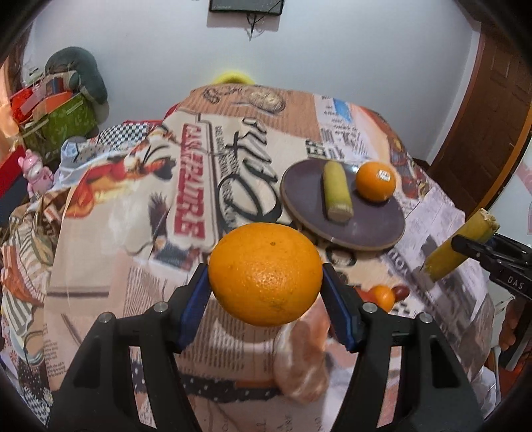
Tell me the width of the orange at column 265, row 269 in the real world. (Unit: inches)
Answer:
My estimate is 2.3 in.
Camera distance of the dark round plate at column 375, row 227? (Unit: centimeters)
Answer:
Somewhere near 25.8 cm.
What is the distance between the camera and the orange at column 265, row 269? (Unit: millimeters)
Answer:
Depth: 91 mm.
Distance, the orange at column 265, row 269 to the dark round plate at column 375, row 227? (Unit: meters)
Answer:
It comes to 0.227 m.
